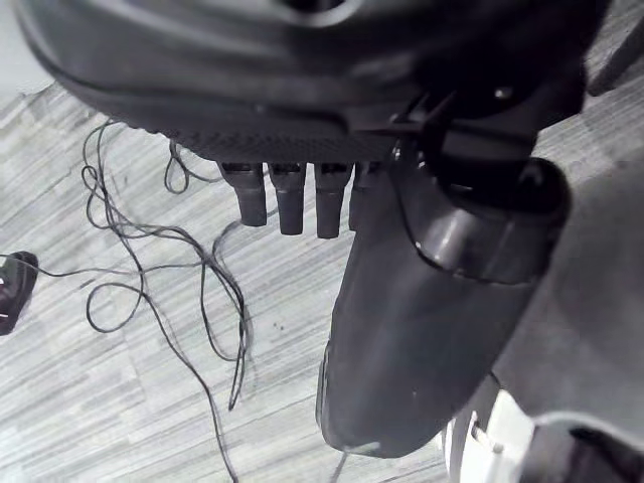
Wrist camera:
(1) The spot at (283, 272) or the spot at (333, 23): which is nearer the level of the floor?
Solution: The spot at (283, 272)
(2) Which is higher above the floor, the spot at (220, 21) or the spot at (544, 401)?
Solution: The spot at (220, 21)
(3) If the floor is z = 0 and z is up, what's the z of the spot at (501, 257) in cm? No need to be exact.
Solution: 53 cm
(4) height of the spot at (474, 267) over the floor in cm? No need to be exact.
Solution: 53 cm
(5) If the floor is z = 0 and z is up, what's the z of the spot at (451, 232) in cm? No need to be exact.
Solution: 53 cm
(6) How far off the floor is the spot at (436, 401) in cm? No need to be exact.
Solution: 49 cm
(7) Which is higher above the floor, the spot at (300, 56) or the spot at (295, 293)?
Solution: The spot at (300, 56)
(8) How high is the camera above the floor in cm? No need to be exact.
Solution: 60 cm
